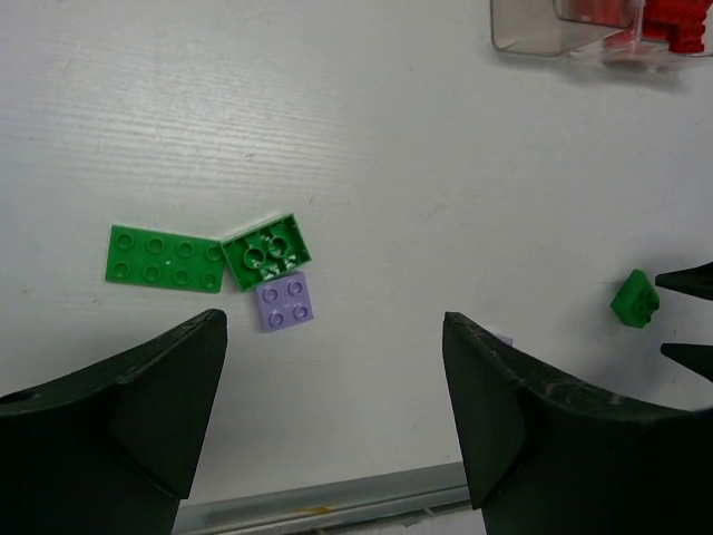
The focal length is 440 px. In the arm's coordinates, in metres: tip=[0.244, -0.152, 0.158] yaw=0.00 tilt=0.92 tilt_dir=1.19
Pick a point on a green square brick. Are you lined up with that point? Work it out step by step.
Green square brick: pixel (265, 251)
Where the gripper would land if lowered straight down: (249, 288)
Gap right in the picture: about 0.010 m
Gap up in the picture: about 0.023 m
Picture right, in the arm's axes = (cos(yaw), sin(yaw)) = (cos(0.00), sin(0.00)) = (1.000, 0.000)
Picture up, in the arm's axes = (-sin(yaw), cos(yaw)) = (0.000, 1.000)
Move = gap right * picture right + gap up * picture up = 0.010 * (1.000, 0.000) + 0.023 * (0.000, 1.000) = (0.010, 0.023) m
Target = tip + move = (0.244, -0.152) + (0.010, 0.023) = (0.254, -0.129) m
Distance to move = sqrt(0.010^2 + 0.023^2) = 0.025 m
Lined up (within 0.02 m)? 0.025 >= 0.02, so no
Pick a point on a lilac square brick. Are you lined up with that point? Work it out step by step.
Lilac square brick: pixel (284, 303)
Where the gripper would land if lowered straight down: (249, 288)
Gap right in the picture: about 0.021 m
Gap up in the picture: about -0.010 m
Picture right, in the arm's axes = (cos(yaw), sin(yaw)) = (cos(0.00), sin(0.00)) = (1.000, 0.000)
Picture up, in the arm's axes = (-sin(yaw), cos(yaw)) = (0.000, 1.000)
Move = gap right * picture right + gap up * picture up = 0.021 * (1.000, 0.000) + (-0.010) * (0.000, 1.000) = (0.021, -0.010) m
Target = tip + move = (0.244, -0.152) + (0.021, -0.010) = (0.265, -0.162) m
Distance to move = sqrt(0.021^2 + (-0.010)^2) = 0.023 m
Lined up (within 0.02 m)? 0.023 >= 0.02, so no
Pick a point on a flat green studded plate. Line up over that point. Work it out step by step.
Flat green studded plate: pixel (165, 258)
Where the gripper would land if lowered straight down: (249, 288)
Gap right in the picture: about -0.046 m
Gap up in the picture: about 0.019 m
Picture right, in the arm's axes = (cos(yaw), sin(yaw)) = (cos(0.00), sin(0.00)) = (1.000, 0.000)
Picture up, in the arm's axes = (-sin(yaw), cos(yaw)) = (0.000, 1.000)
Move = gap right * picture right + gap up * picture up = -0.046 * (1.000, 0.000) + 0.019 * (0.000, 1.000) = (-0.046, 0.019) m
Target = tip + move = (0.244, -0.152) + (-0.046, 0.019) = (0.198, -0.133) m
Distance to move = sqrt((-0.046)^2 + 0.019^2) = 0.050 m
Lined up before the move (within 0.02 m)? 0.050 >= 0.02, so no
